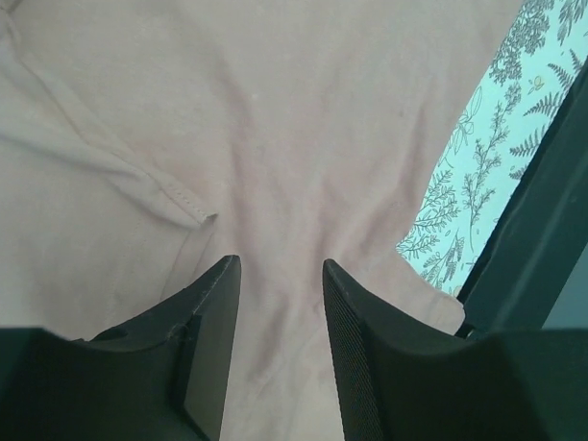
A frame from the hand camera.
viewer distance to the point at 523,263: 0.34 meters.
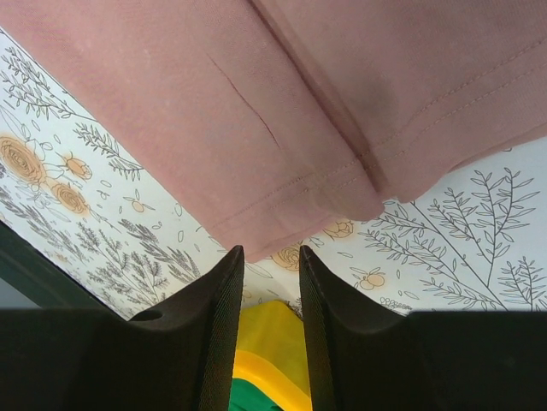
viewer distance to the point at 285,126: 0.15 meters.
